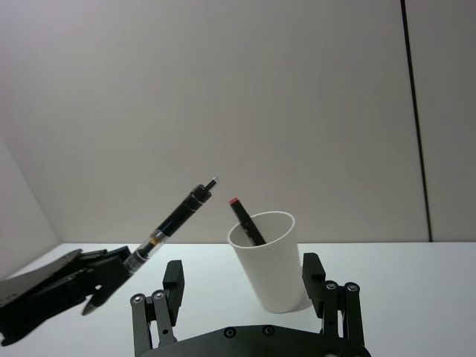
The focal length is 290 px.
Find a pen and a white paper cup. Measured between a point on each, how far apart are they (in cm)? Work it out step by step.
Pen: pixel (201, 193), depth ≈ 20.2 cm
White paper cup: pixel (271, 265), depth ≈ 35.1 cm
Gap in the image plane ≈ 11.6 cm
Depth gap = 35.1 − 20.2 = 14.9 cm
Total distance = √(gap in the image plane² + depth gap²) = √(11.6² + 14.9²) = 18.9 cm
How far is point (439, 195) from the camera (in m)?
0.39
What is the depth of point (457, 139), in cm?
35.8
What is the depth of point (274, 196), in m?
0.51
